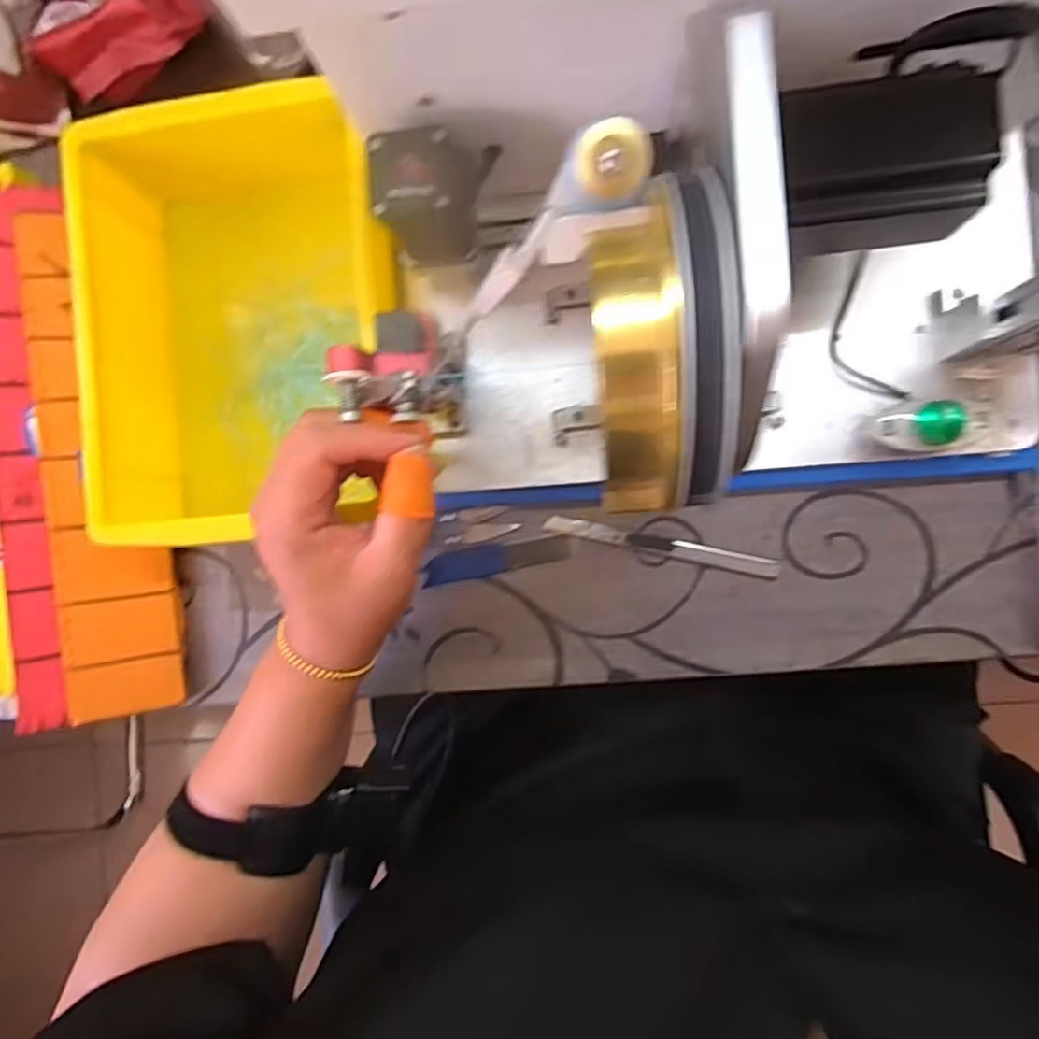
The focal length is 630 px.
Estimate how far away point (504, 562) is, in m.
0.398
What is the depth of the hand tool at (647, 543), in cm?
38.5
